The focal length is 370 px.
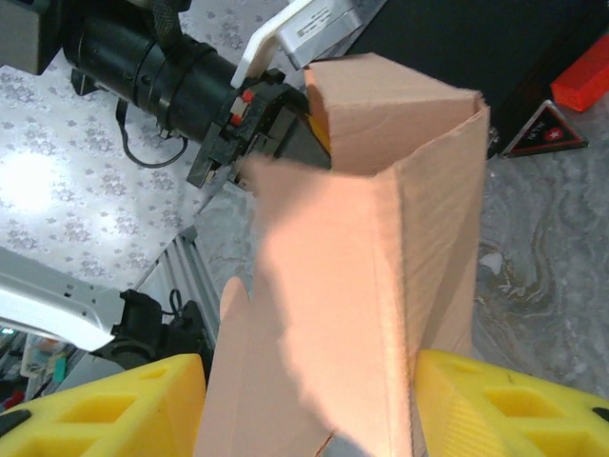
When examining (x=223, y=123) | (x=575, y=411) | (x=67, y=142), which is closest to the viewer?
(x=575, y=411)

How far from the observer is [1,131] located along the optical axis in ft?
1.891

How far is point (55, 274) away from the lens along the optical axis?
16.21 inches

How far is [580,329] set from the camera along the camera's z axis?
27.1 centimetres

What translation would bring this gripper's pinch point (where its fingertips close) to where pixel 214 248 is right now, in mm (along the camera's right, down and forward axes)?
(-165, -1, 575)

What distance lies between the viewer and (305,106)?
0.238 meters

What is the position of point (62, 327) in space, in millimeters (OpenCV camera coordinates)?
(-271, 110, 409)

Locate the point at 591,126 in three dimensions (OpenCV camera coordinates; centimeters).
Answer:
(26.1, -9.4, 33.7)

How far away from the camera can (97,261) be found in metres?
0.743

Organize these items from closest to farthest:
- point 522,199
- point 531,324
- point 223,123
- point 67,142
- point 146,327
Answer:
point 223,123 → point 531,324 → point 522,199 → point 146,327 → point 67,142

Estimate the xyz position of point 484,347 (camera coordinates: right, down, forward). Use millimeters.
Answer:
(149, 98, 307)

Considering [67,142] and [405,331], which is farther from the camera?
[67,142]

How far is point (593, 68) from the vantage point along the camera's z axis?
32.9cm

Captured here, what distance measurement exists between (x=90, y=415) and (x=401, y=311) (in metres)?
0.063

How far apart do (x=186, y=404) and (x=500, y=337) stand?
29.4 cm

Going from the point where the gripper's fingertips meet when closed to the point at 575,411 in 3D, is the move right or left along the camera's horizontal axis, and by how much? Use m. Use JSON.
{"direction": "right", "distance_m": 0.044}

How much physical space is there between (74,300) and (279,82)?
337 mm

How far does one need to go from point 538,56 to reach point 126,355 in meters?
0.543

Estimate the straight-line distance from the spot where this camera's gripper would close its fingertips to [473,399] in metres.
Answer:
0.040

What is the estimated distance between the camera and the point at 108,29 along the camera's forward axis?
0.694ft

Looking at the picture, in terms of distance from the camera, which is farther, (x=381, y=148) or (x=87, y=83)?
(x=87, y=83)

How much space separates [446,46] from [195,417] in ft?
1.480

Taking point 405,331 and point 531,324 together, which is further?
point 531,324

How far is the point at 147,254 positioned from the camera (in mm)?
787

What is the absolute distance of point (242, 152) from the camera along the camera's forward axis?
21.9cm

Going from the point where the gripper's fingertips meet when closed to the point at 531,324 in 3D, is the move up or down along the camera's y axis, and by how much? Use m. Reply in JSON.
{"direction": "down", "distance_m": 0.041}

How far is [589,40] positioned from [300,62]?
32.6 cm
